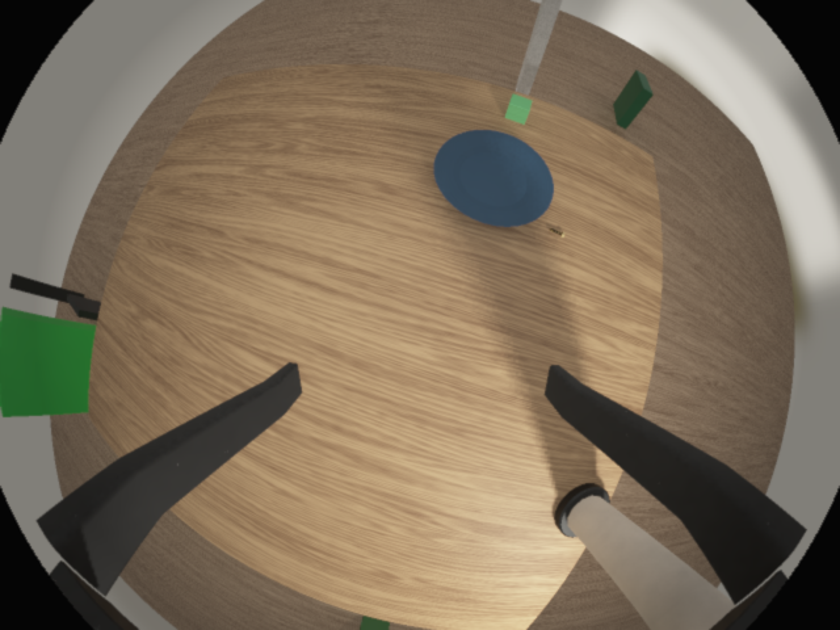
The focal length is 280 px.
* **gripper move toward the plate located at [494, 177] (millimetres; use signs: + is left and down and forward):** (-103, -160, 316)
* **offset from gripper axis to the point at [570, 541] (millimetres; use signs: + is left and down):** (-232, 362)
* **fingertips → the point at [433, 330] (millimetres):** 241
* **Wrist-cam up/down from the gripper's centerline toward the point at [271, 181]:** up
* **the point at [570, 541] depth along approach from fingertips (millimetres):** 110
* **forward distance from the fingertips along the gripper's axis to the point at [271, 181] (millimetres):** 325
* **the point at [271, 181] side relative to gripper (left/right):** left
